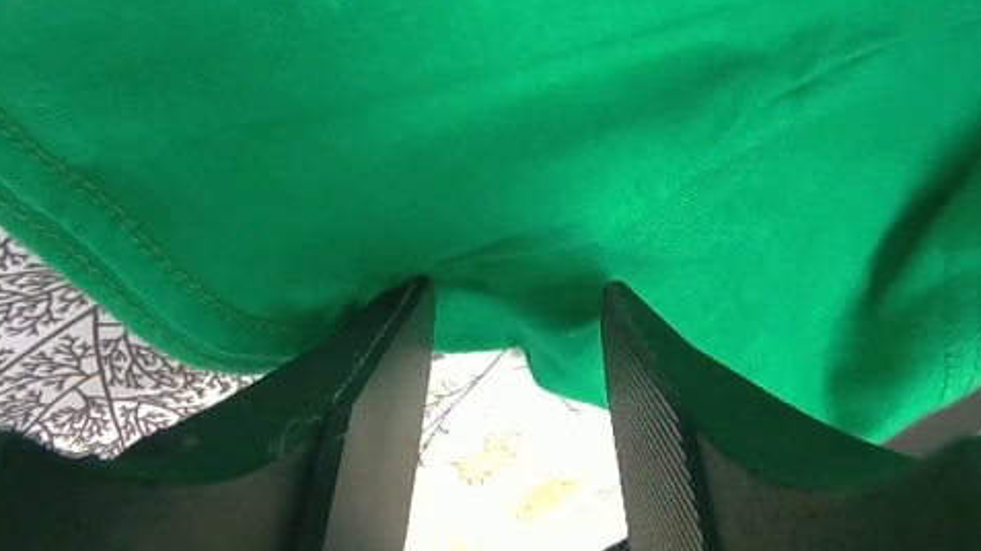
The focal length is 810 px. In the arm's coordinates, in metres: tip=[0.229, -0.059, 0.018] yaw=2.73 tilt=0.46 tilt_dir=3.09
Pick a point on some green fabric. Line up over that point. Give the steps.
Green fabric: at (293, 5)
Spot straight below the gripper: (506, 289)
Gap right in the image ≈ -0.028 m
Gap up in the image ≈ 0.063 m
Image right, in the arm's axes = (cos(yaw), sin(yaw)) = (cos(2.73), sin(2.73)) = (-0.916, 0.400)
Image up, in the arm's axes = (-sin(yaw), cos(yaw)) = (-0.400, -0.916)
Move = gap right × image right + gap up × image up = -0.028 × (-0.916, 0.400) + 0.063 × (-0.400, -0.916) = (0.000, -0.069) m
Goal = tip + move = (0.229, -0.059) + (0.000, -0.069) = (0.229, -0.128) m
Length of the move = √(0.000² + (-0.069)²) = 0.069 m
Lined up before the move (within 0.02 m)? 0.069 ≥ 0.02, so no
